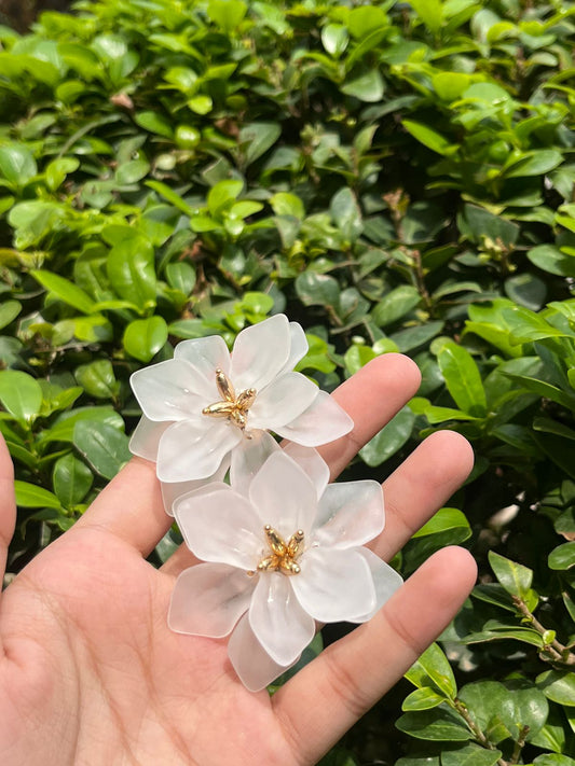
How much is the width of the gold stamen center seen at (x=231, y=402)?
1.5 centimetres
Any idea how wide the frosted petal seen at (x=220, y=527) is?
1.8 centimetres
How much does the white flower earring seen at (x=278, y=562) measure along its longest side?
5.9 centimetres
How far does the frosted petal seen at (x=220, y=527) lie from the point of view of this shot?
26.8 centimetres
